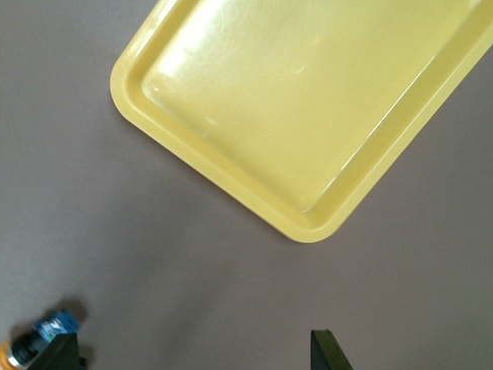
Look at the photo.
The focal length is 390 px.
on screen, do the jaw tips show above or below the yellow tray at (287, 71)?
below
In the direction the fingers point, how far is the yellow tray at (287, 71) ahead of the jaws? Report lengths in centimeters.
approx. 23.4 cm
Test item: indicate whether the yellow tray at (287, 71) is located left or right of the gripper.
right
